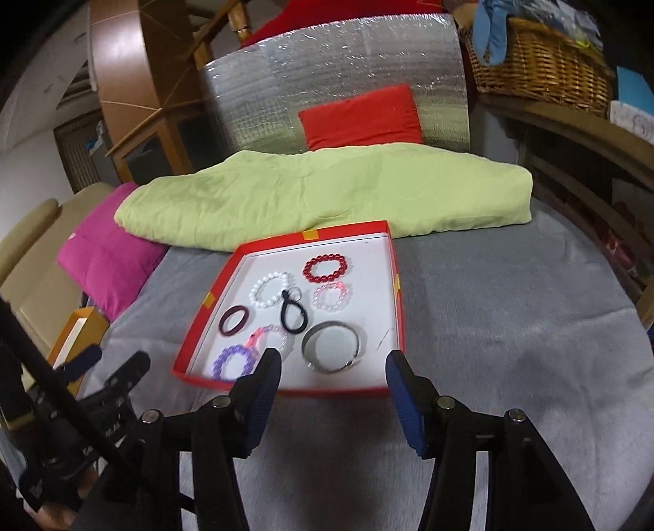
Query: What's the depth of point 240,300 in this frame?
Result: Approximately 35.2 cm
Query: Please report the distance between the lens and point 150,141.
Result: Approximately 66.6 cm
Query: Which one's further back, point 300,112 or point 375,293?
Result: Point 300,112
